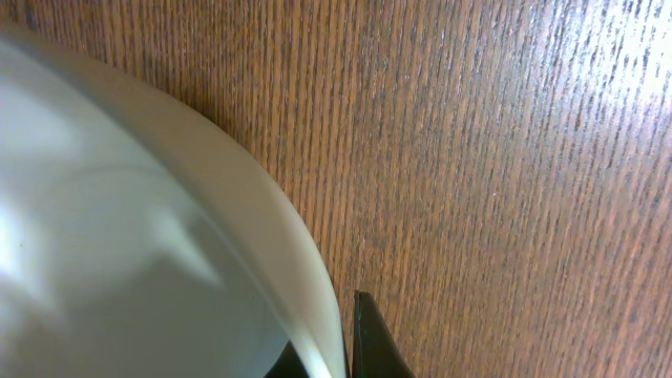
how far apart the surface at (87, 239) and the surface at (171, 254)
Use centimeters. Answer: 3.1cm.
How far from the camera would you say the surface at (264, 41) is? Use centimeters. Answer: 9.9cm.
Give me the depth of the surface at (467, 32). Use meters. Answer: 0.092m.
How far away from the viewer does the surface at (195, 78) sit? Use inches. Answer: 4.1in.
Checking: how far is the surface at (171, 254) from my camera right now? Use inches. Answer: 4.6in.
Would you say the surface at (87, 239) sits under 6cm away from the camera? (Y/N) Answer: N.
